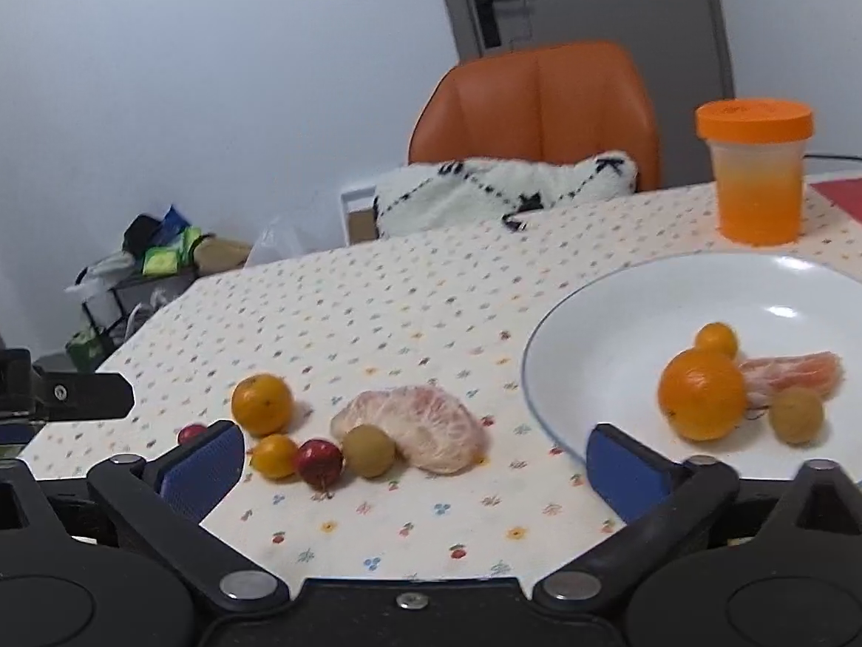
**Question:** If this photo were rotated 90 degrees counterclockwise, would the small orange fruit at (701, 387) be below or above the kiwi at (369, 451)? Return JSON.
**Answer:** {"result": "above"}

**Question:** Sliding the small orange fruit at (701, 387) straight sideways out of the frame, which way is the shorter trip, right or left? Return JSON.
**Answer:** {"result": "right"}

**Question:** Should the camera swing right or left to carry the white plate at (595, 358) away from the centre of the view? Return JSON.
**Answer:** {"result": "left"}

